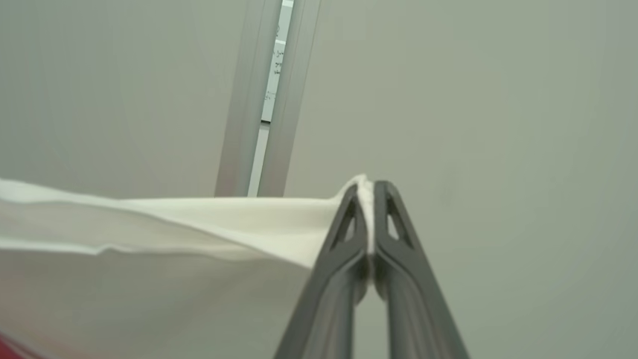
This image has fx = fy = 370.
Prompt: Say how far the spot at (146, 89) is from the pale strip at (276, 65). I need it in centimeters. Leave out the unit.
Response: 17.0

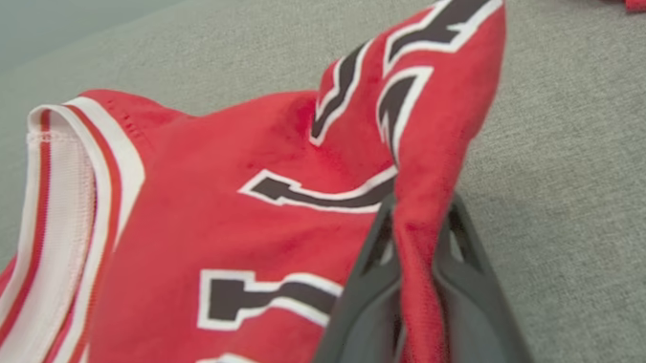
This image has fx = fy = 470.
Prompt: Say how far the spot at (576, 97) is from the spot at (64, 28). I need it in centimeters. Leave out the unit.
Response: 80.0

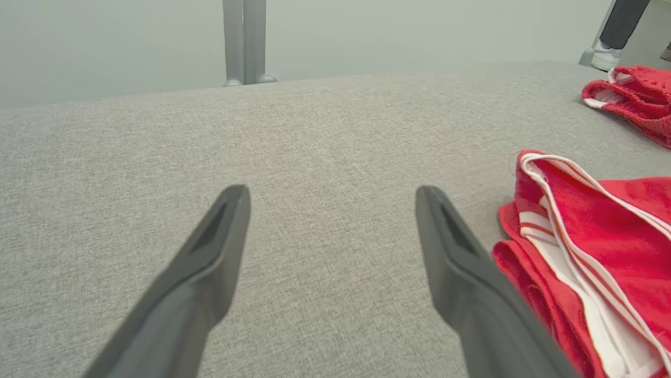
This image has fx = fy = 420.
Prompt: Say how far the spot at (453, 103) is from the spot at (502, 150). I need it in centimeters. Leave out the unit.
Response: 8.9

